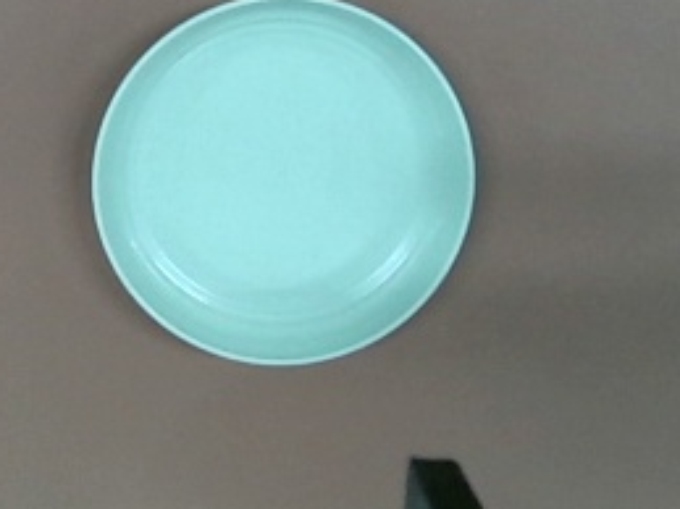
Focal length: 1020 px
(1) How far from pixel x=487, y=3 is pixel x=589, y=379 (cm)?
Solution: Around 22.2 centimeters, point to point.
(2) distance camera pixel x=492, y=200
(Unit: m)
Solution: 0.574 meters.
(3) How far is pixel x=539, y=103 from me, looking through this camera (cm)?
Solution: I'd say 56.0 centimeters.
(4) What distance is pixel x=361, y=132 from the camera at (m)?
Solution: Its depth is about 0.547 meters.
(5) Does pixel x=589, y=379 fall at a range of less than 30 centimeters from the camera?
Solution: No
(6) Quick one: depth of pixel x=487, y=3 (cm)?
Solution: Pixel x=487, y=3 sits about 53.9 centimeters away.
